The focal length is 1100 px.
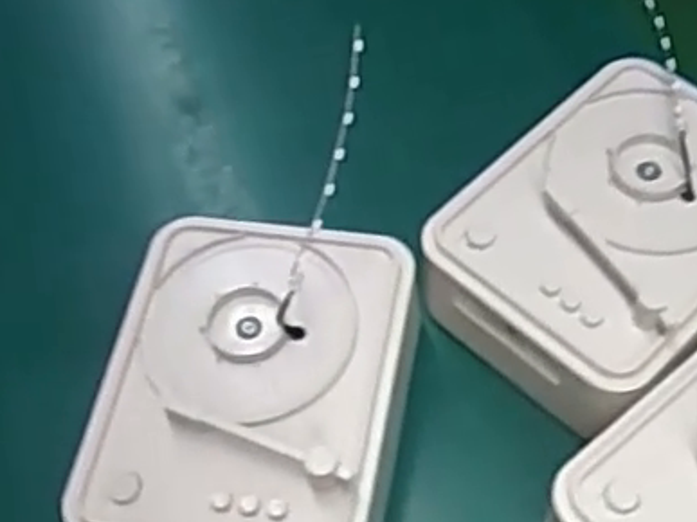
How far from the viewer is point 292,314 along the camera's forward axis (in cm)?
37.5

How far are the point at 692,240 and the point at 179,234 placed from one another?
0.18 metres

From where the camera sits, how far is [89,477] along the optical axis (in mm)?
352

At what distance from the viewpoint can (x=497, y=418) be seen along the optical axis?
0.41 meters

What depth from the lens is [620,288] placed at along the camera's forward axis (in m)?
0.36

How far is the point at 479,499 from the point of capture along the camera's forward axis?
15.70 inches

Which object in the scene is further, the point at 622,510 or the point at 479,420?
the point at 479,420

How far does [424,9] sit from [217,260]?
109.2 centimetres

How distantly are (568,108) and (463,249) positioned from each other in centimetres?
7.6

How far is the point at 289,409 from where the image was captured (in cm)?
35.9

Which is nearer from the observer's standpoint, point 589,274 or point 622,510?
point 622,510

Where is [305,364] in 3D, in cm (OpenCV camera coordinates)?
(-1.5, 3.5, 37.3)

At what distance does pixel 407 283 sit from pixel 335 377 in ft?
0.14

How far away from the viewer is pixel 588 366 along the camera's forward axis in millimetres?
362

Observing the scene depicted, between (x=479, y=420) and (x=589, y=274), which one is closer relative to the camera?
(x=589, y=274)

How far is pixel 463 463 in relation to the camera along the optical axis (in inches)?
16.15

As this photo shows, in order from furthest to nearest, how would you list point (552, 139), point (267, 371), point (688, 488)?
point (552, 139)
point (267, 371)
point (688, 488)

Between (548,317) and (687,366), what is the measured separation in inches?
1.88

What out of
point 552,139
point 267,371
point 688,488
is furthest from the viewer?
point 552,139

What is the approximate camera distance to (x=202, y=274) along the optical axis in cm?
39.1

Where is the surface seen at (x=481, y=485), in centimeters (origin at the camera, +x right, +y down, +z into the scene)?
(4.9, 8.2, 40.1)

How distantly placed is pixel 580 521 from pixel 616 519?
11 mm

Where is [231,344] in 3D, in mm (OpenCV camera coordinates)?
(-40, 29, 377)
